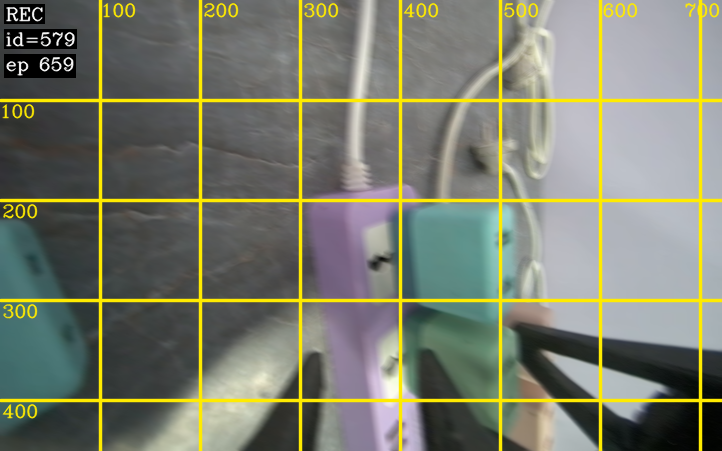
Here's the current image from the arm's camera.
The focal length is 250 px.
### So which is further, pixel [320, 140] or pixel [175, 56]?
Pixel [320, 140]

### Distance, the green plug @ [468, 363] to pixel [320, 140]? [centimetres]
About 11.3 cm

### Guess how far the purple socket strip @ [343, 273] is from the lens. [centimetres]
About 11.1 cm

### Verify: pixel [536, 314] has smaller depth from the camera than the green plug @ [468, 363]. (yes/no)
No

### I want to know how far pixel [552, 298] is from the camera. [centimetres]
About 46.9 cm

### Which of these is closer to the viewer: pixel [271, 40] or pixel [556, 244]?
Pixel [271, 40]

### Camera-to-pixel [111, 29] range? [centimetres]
About 7.7 cm

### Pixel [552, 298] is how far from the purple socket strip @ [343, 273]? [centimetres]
About 51.6 cm

